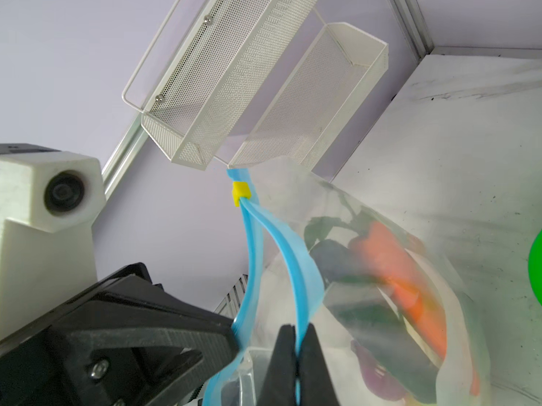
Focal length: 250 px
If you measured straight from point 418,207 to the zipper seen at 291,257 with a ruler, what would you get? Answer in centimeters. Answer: 40.7 cm
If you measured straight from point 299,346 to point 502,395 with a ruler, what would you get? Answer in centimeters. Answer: 35.2 cm
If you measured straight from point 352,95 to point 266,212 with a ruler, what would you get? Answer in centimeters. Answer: 33.8 cm
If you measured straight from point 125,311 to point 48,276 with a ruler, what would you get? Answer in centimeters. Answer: 4.2 cm
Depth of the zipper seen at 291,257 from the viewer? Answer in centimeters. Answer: 9.2 cm
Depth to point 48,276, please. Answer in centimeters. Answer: 13.3 cm
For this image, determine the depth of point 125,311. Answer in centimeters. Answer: 12.8 cm
